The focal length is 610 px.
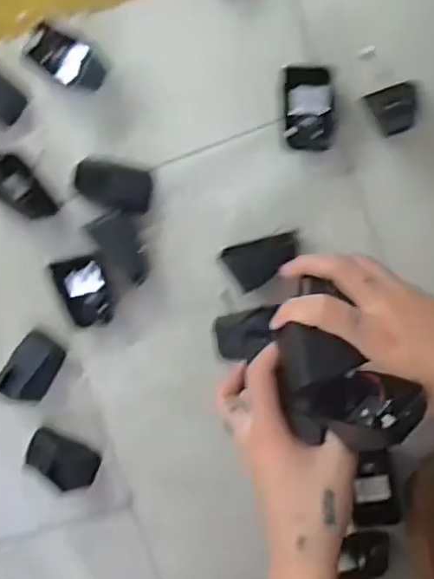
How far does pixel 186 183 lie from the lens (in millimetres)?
547

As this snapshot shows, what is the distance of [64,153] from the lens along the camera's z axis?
0.566 m

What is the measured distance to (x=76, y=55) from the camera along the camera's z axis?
20.86 inches

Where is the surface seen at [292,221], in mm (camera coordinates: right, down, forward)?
(67, -60, 522)

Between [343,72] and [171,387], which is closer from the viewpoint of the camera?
[343,72]

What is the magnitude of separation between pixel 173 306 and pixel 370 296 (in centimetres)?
24.7

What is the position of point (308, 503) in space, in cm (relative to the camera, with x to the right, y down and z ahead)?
(5.7, 12.9, 36.9)

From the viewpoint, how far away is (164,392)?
23.25 inches

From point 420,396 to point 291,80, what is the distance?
0.896 feet

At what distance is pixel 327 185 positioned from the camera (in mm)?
515

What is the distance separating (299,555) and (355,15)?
1.342 feet

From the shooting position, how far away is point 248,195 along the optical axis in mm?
532

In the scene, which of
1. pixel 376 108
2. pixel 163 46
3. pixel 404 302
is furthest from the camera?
pixel 163 46

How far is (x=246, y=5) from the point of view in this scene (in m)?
0.516

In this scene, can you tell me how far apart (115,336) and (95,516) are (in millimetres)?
178

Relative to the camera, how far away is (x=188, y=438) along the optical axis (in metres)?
0.607

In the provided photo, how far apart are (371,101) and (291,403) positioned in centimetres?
26.0

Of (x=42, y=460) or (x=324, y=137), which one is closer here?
(x=324, y=137)

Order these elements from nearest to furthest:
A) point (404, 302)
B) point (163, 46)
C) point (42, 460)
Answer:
1. point (404, 302)
2. point (163, 46)
3. point (42, 460)

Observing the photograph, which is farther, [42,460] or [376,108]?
[42,460]

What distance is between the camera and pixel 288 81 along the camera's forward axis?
18.73 inches

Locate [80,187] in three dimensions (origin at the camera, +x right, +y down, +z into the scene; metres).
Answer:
(-0.115, -0.088, 0.532)

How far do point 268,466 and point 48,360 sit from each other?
0.291m
